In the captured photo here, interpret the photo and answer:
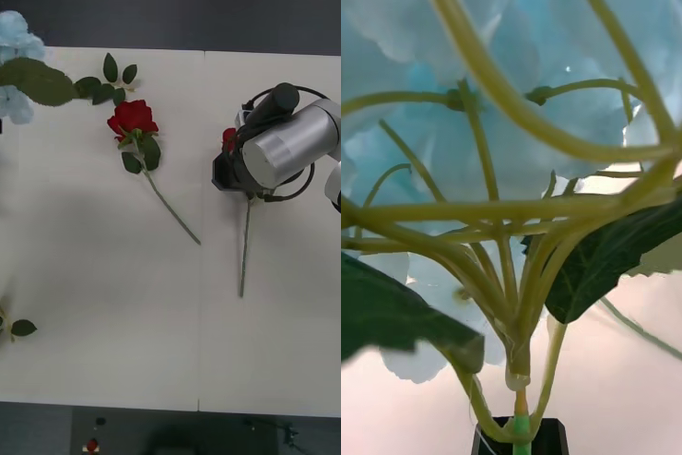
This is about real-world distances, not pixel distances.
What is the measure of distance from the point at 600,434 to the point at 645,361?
9.0 centimetres

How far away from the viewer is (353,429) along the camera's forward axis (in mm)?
271

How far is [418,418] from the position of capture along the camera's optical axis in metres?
0.286

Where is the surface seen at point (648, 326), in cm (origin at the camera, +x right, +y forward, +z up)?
(15.1, 38.5, -10.8)

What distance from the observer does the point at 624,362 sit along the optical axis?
35.8cm

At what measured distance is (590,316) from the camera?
0.369 metres

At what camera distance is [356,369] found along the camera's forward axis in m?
0.289

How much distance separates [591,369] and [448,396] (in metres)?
0.140

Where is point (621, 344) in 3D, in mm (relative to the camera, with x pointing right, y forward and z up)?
(115, 366, -122)

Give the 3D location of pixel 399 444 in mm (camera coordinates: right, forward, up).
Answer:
(-88, 275, -170)

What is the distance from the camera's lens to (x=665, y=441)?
0.335 m

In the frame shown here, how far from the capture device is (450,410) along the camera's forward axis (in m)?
0.295

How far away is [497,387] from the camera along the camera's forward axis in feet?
1.026

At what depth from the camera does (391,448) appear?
0.272 metres

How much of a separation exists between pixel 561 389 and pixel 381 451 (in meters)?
0.160
